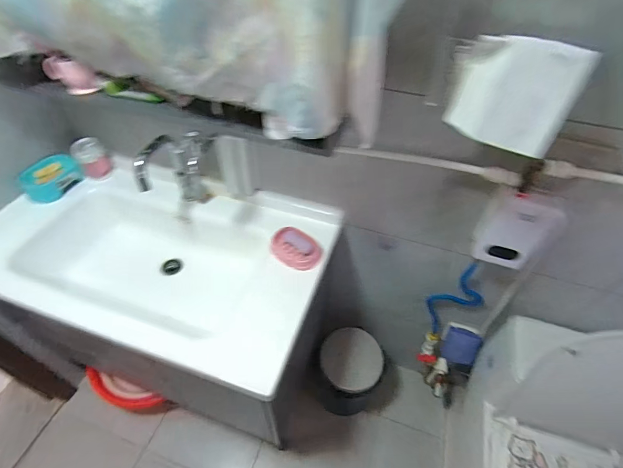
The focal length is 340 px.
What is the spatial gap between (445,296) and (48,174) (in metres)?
1.249

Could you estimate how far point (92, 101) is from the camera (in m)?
0.988

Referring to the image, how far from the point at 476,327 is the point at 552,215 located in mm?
535

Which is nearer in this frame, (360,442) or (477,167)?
(477,167)

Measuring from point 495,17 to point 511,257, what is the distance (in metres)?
0.479

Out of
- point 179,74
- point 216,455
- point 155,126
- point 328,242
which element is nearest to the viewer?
point 179,74

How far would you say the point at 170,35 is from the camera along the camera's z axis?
23.00 inches

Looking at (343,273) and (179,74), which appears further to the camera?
(343,273)

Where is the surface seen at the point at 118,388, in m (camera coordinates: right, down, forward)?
(-0.711, 0.570, 1.251)

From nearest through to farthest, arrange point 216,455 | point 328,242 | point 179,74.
point 179,74
point 328,242
point 216,455

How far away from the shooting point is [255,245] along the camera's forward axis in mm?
1026

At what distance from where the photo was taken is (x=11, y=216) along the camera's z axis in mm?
924

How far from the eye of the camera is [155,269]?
100.8cm

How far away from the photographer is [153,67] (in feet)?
2.170

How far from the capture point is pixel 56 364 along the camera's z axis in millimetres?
1279

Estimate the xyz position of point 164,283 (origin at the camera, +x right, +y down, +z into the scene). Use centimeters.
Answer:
(-43.8, 14.7, 101.0)

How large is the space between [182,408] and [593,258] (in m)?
1.436

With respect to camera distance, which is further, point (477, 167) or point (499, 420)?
point (499, 420)

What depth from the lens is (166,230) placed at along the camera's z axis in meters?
1.024

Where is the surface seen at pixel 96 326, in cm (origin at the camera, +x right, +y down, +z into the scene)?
(-58.6, 25.3, 92.5)

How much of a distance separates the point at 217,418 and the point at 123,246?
28.25 inches

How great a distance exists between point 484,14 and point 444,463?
1.381 metres

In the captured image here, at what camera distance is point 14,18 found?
0.720 metres
